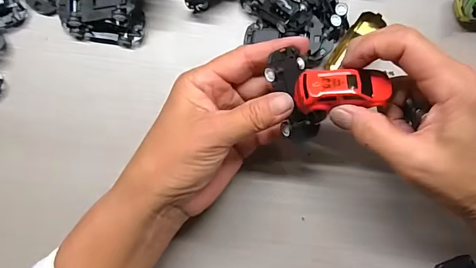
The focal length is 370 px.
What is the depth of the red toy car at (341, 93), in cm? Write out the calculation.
Endpoints: (293, 93), (392, 87)
Actual size ≈ 6.4 cm
Size in pixels = √((392 − 293)² + (93 − 87)²) = 99 px
Depth = focal length × actual size ÷ size in pixels = 370 × 6.4 ÷ 99 = 23.9 cm
